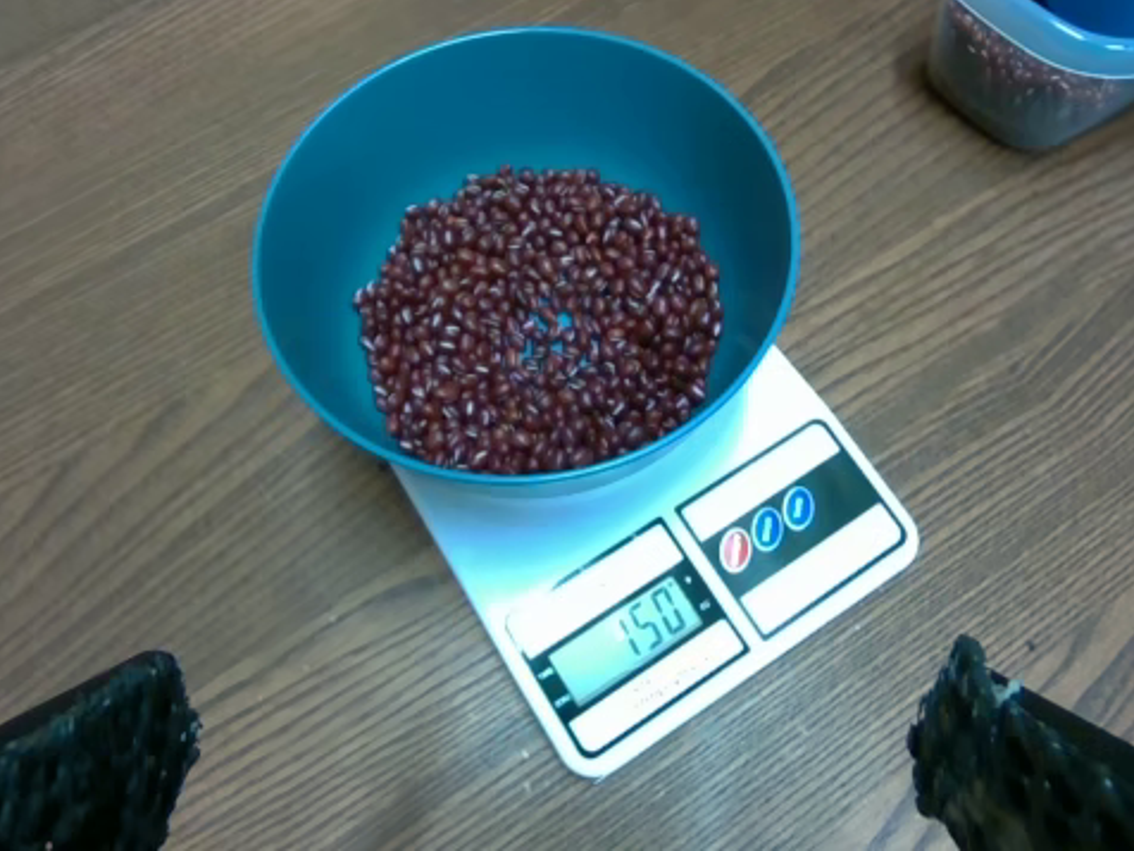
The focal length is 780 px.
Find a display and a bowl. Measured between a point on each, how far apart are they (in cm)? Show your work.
Display: at (653, 620), depth ≈ 27.2 cm
Bowl: at (544, 98), depth ≈ 28.7 cm
Gap across the image ≈ 19.4 cm
Depth gap = 28.7 − 27.2 = 1.5 cm
Distance = √(gap across the image² + depth gap²) = √(19.4² + 1.5²) = 19.5 cm
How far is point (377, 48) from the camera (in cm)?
41.4
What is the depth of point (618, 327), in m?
0.28
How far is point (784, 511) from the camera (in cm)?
28.4
